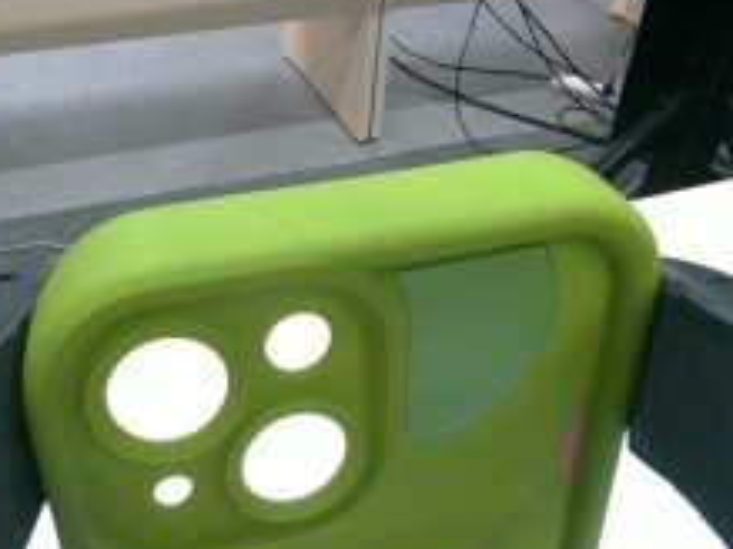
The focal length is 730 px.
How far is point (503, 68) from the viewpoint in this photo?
6.870 ft

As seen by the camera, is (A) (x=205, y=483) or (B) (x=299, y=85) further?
(B) (x=299, y=85)

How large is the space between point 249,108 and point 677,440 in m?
1.889

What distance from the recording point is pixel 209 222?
0.078m

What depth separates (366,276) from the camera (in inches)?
3.06

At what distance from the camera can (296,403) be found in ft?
0.273

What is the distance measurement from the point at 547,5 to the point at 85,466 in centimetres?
264.2

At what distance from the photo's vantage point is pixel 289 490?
87mm

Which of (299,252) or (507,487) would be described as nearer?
(299,252)

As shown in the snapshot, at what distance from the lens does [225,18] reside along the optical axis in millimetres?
1472

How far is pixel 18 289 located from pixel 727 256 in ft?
1.417

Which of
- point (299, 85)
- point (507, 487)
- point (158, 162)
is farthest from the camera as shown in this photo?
point (299, 85)

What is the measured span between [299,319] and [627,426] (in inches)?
1.94

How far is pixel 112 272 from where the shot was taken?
0.072 meters

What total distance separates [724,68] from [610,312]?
1440 mm

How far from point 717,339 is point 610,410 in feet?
0.057

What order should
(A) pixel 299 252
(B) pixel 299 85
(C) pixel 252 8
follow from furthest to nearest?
1. (B) pixel 299 85
2. (C) pixel 252 8
3. (A) pixel 299 252

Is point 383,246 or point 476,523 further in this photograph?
point 476,523

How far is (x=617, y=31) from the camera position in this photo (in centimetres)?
233.8

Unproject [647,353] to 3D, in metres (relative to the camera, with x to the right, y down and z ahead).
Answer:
(0.035, 0.010, 0.095)

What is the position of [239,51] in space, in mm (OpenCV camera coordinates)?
(-390, -679, 2154)

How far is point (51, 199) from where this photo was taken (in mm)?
1526

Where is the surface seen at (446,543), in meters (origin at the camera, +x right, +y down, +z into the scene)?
(0.010, 0.035, 0.098)
